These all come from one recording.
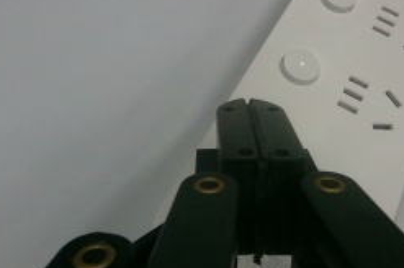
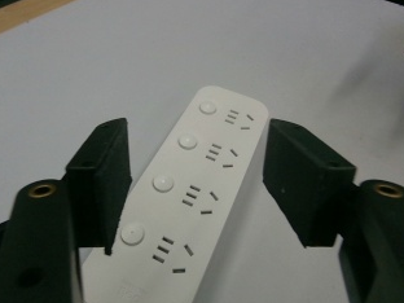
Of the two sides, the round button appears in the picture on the left.
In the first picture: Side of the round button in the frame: right.
